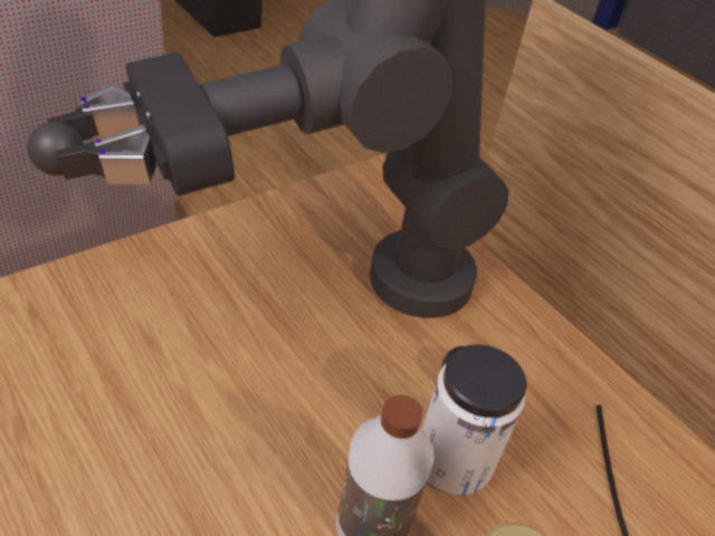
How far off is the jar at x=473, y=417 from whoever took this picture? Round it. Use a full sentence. The jar at x=473, y=417 has a depth from the camera of 0.60 meters.
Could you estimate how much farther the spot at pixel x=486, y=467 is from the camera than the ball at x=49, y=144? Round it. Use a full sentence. The extra depth of the spot at pixel x=486, y=467 over the ball at x=49, y=144 is 0.13 meters.
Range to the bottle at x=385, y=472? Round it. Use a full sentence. The bottle at x=385, y=472 has a depth from the camera of 0.55 meters.
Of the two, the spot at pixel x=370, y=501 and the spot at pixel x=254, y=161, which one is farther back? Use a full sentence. Out of the spot at pixel x=370, y=501 and the spot at pixel x=254, y=161, the one further from the camera is the spot at pixel x=254, y=161.
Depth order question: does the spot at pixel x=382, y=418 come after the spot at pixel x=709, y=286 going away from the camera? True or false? False
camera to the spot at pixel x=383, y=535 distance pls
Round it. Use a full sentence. The camera is separated from the spot at pixel x=383, y=535 by 0.60 meters.
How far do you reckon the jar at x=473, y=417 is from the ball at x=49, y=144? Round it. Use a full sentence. distance from the jar at x=473, y=417 to the ball at x=49, y=144 is roughly 0.39 meters
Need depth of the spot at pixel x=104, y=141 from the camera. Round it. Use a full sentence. The spot at pixel x=104, y=141 sits 0.53 meters from the camera.
